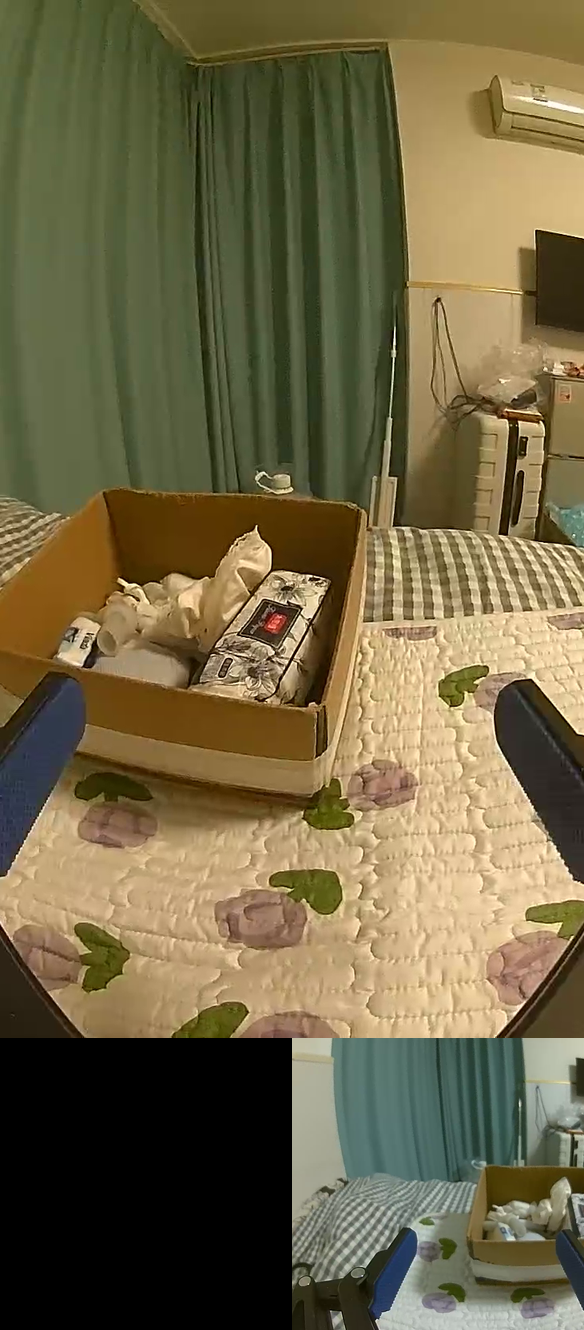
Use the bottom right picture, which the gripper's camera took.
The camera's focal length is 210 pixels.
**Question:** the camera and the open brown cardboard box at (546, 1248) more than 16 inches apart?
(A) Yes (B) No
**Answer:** B

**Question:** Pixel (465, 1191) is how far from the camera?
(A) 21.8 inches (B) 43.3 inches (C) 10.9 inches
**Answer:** A

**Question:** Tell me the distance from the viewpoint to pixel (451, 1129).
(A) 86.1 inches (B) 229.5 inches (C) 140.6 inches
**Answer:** A

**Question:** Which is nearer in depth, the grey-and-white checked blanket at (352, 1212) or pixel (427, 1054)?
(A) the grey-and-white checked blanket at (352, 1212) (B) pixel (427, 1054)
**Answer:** A

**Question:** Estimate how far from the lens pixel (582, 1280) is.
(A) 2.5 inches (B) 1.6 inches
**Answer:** A

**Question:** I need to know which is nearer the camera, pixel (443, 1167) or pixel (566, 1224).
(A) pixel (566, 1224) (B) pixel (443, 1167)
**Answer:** A

